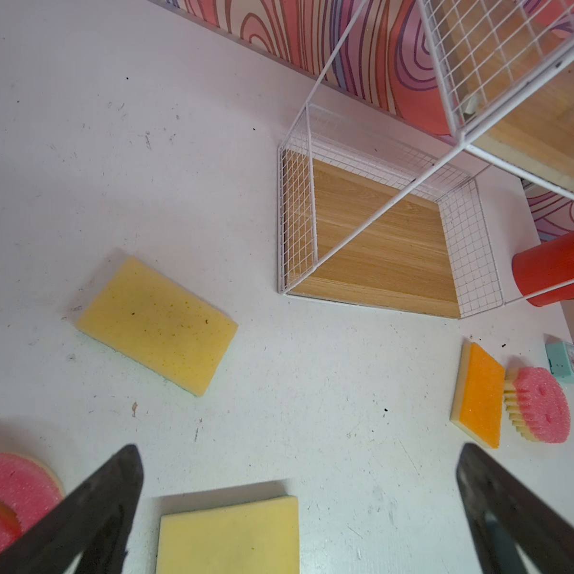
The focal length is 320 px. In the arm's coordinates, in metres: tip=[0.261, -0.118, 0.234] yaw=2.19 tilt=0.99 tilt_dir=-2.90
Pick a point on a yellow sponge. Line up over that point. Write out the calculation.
Yellow sponge: at (157, 323)
Where the gripper would land: (172, 445)
Gap right in the image ≈ -0.029 m
Gap up in the image ≈ 0.091 m
Image right, in the arm's axes = (cos(yaw), sin(yaw)) = (cos(2.19), sin(2.19)) = (-0.580, 0.814)
Image up, in the arm's axes = (-sin(yaw), cos(yaw)) = (-0.814, -0.580)
Move = gap right * image right + gap up * image up = -0.029 * (-0.580, 0.814) + 0.091 * (-0.814, -0.580) = (-0.057, -0.076) m
Target = tip + move = (0.261, -0.118) + (-0.057, -0.076) = (0.204, -0.194) m
Distance to move = sqrt((-0.057)^2 + (-0.076)^2) = 0.095 m
Lined up to begin with (within 0.02 m)? 0.095 >= 0.02, so no
